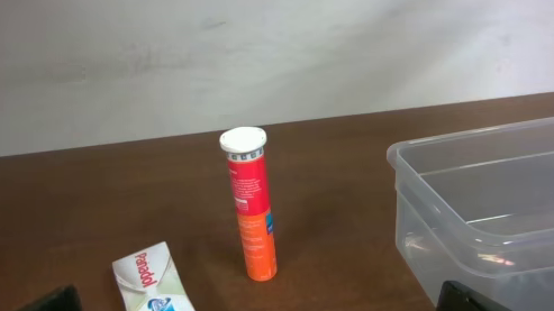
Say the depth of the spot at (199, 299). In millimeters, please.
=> About 308 mm from the camera.
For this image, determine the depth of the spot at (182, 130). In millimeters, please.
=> About 639 mm.
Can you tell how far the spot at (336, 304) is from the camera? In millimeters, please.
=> The depth is 293 mm.
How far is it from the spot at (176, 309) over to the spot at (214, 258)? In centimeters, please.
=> I'd say 9.6 cm.
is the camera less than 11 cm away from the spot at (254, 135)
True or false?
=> False.
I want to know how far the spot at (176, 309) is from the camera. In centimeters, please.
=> 25.8 cm from the camera.
